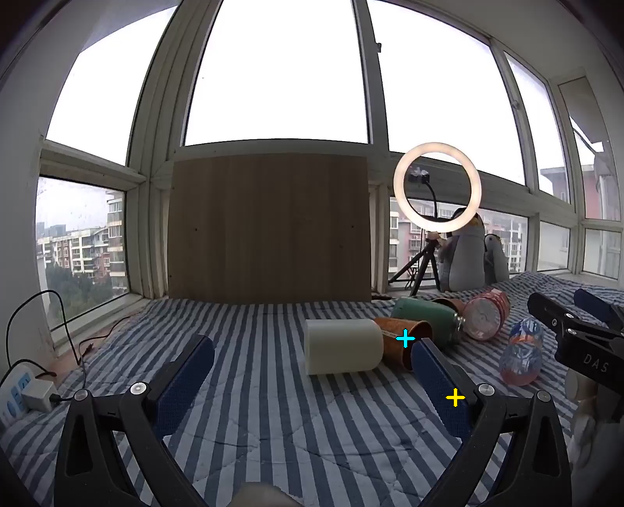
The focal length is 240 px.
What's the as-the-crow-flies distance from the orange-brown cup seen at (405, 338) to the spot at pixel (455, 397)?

23.2 centimeters

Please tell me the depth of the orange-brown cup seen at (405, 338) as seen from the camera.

28.1 centimeters

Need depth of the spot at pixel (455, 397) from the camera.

6.4 centimeters

